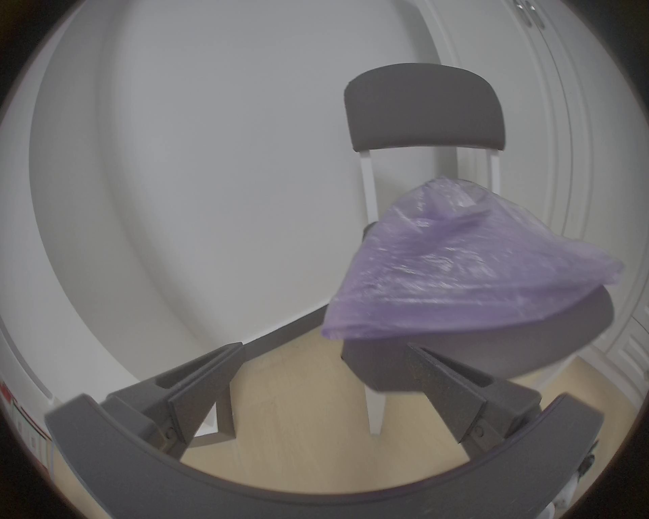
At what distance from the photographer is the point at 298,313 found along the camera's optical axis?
25.89 inches

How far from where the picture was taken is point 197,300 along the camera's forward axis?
18.36 inches

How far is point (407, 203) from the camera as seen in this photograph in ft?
0.67

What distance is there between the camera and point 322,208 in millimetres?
562

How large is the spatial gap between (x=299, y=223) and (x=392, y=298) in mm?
451

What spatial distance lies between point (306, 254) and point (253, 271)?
0.18 m

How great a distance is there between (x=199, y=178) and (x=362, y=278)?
1.565 feet

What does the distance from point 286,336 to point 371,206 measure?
56.8 cm

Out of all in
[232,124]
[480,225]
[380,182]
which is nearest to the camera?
[480,225]

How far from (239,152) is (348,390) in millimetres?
755

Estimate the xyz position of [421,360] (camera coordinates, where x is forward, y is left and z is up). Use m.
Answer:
(0.072, -0.048, -0.050)

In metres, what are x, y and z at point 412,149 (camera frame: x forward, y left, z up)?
(0.636, -0.387, 0.483)

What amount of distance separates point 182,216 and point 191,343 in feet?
1.31

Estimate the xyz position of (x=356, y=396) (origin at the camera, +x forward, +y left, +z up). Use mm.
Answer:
(439, -97, -407)

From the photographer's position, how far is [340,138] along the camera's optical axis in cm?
50.3

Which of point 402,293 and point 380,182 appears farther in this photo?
point 380,182

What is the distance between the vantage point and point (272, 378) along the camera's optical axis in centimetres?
54.1

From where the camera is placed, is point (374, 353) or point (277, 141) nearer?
point (374, 353)

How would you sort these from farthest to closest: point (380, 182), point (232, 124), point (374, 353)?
point (380, 182) → point (232, 124) → point (374, 353)

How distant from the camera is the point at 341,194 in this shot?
575 millimetres

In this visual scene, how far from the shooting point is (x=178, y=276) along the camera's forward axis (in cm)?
42.0

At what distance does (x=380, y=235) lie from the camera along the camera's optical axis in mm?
193

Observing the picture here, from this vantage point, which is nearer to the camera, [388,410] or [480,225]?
[480,225]
